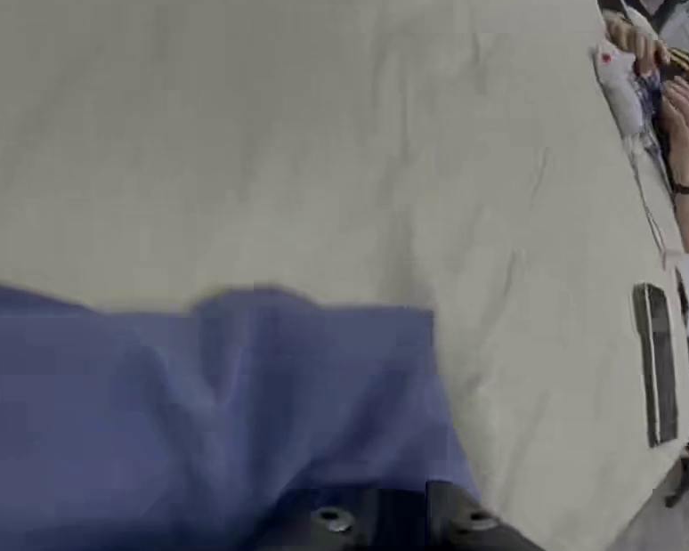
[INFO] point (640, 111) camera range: 53.6 cm
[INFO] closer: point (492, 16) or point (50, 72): point (50, 72)
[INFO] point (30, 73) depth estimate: 13.2 cm
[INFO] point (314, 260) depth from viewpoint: 19.5 cm
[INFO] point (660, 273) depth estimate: 51.4 cm
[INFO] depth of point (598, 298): 37.2 cm
